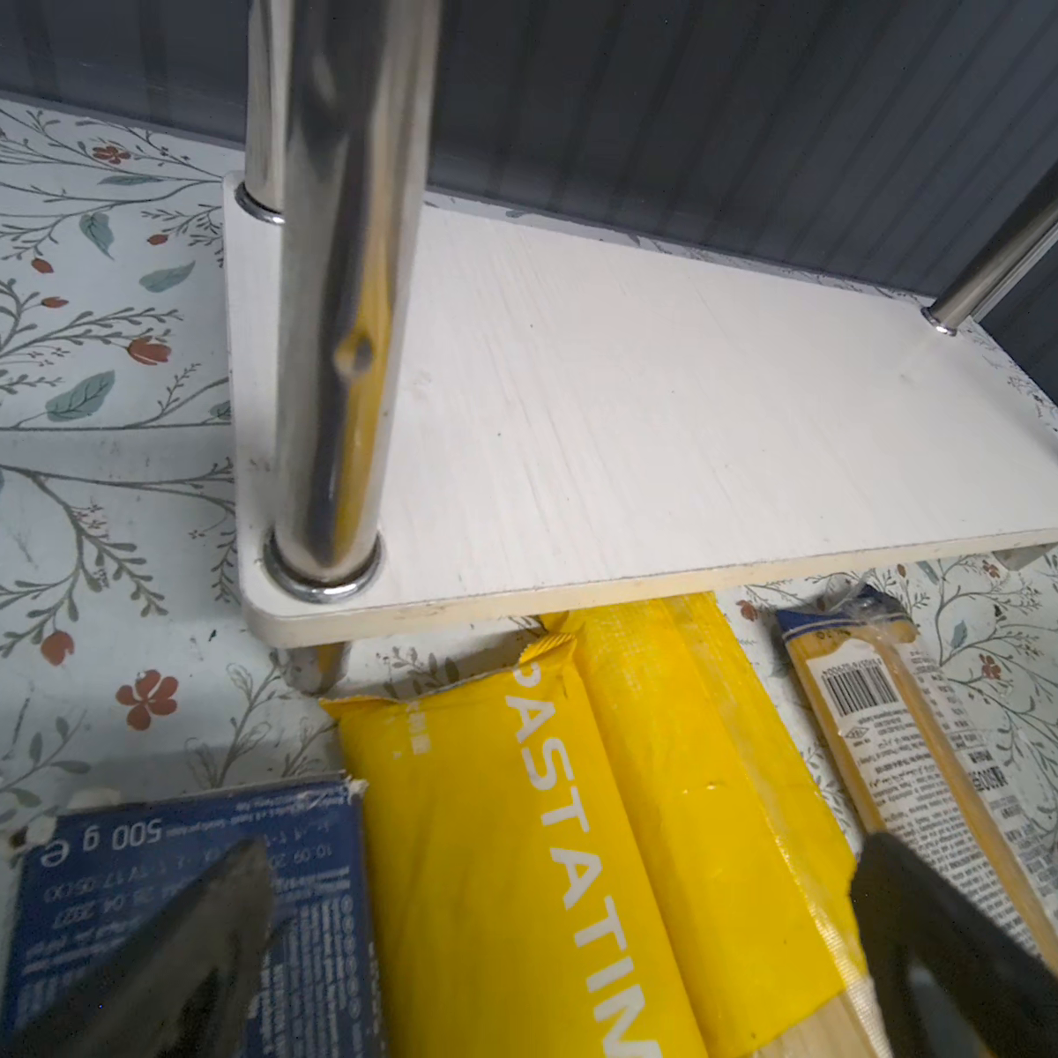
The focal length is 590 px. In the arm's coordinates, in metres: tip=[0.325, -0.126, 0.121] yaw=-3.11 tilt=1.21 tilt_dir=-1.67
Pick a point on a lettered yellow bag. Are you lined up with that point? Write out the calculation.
Lettered yellow bag: pixel (495, 871)
Going straight down, the gripper lands at: (454, 947)
Offset right in the image ~ 0.009 m
Offset up in the image ~ 0.017 m
Image right, in the arm's axes = (cos(yaw), sin(yaw)) = (cos(-3.11), sin(-3.11)) = (-1.000, -0.032)
Image up, in the arm's axes = (-sin(yaw), cos(yaw)) = (0.032, -1.000)
Move = offset right * image right + offset up * image up = 0.009 * (-1.000, -0.032) + 0.017 * (0.032, -1.000) = (-0.008, -0.017) m
New position = tip + move = (0.325, -0.126) + (-0.008, -0.017) = (0.317, -0.143) m
Distance to move = sqrt((-0.008)**2 + (-0.017)**2) = 0.019 m
Lined up (within 0.02 m)? 0.019 < 0.02, so yes
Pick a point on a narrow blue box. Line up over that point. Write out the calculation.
Narrow blue box: pixel (193, 852)
Going straight down, the gripper lands at: (454, 947)
Offset right in the image ~ -0.066 m
Offset up in the image ~ 0.013 m
Image right, in the arm's axes = (cos(yaw), sin(yaw)) = (cos(-3.11), sin(-3.11)) = (-1.000, -0.032)
Image up, in the arm's axes = (-sin(yaw), cos(yaw)) = (0.032, -1.000)
Move = offset right * image right + offset up * image up = -0.066 * (-1.000, -0.032) + 0.013 * (0.032, -1.000) = (0.066, -0.011) m
New position = tip + move = (0.325, -0.126) + (0.066, -0.011) = (0.391, -0.137) m
Distance to move = sqrt(0.066**2 + (-0.011)**2) = 0.067 m
Lined up to begin with (within 0.02 m)? 0.067 >= 0.02, so no
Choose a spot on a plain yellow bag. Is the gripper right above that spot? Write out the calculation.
Plain yellow bag: pixel (706, 778)
Going straight down, the gripper lands at: (454, 947)
Offset right in the image ~ 0.082 m
Offset up in the image ~ 0.049 m
Image right, in the arm's axes = (cos(yaw), sin(yaw)) = (cos(-3.11), sin(-3.11)) = (-1.000, -0.032)
Image up, in the arm's axes = (-sin(yaw), cos(yaw)) = (0.032, -1.000)
Move = offset right * image right + offset up * image up = 0.082 * (-1.000, -0.032) + 0.049 * (0.032, -1.000) = (-0.080, -0.052) m
New position = tip + move = (0.325, -0.126) + (-0.080, -0.052) = (0.245, -0.178) m
Distance to move = sqrt((-0.080)**2 + (-0.052)**2) = 0.095 m
Lined up (within 0.02 m)? 0.095 >= 0.02, so no
